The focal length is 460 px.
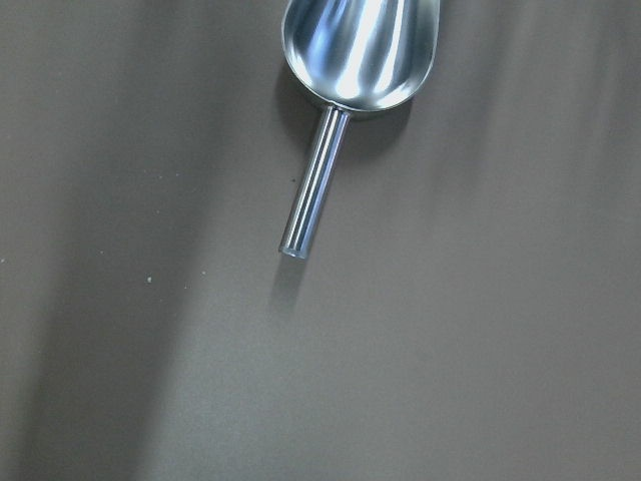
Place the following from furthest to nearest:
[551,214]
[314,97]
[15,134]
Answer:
[551,214]
[15,134]
[314,97]

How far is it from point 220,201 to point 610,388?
0.33 metres

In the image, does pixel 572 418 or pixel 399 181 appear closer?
pixel 399 181

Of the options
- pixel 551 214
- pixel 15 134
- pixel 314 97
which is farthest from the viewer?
pixel 551 214

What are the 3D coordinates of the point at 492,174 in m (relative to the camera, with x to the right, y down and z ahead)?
(0.126, -0.047, 0.341)

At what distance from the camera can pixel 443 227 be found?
1.116 ft

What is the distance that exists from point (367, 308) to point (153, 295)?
15.2cm

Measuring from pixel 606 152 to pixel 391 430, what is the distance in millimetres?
264

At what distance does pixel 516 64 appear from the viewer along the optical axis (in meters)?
0.34

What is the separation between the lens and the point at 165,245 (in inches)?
12.70

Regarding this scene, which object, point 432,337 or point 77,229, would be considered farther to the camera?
point 432,337

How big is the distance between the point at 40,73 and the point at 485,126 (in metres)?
0.31

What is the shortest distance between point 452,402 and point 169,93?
11.89 inches

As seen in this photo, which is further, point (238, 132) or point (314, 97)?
point (238, 132)

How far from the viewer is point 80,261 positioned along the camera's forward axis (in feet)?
1.04

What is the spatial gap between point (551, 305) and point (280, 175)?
0.23 meters

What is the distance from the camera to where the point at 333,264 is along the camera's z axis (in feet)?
1.10

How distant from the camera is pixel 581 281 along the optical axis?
0.35 metres

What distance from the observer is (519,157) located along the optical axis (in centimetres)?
34.2

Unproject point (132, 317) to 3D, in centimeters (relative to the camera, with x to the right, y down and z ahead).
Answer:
(-13.2, 5.5, 32.3)

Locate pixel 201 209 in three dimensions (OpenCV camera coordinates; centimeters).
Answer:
(-8.4, -2.0, 32.4)

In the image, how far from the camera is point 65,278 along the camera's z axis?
1.041 ft

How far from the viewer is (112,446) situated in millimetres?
326
